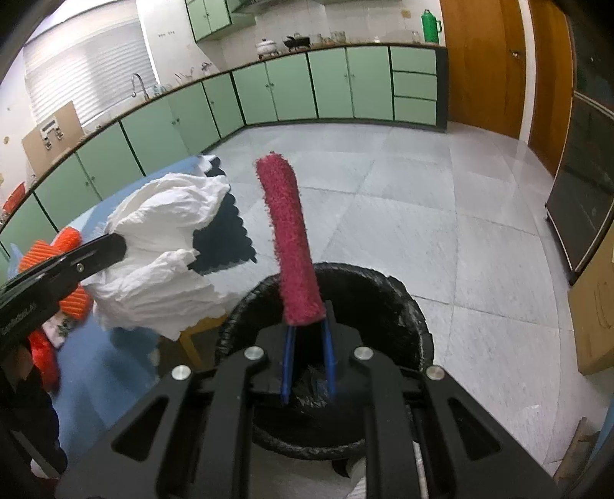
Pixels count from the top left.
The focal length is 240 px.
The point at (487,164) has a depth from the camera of 45.1 inches.
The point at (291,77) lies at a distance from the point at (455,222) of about 75.3 inches.
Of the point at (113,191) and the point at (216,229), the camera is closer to the point at (216,229).
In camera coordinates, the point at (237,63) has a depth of 86.7 inches.
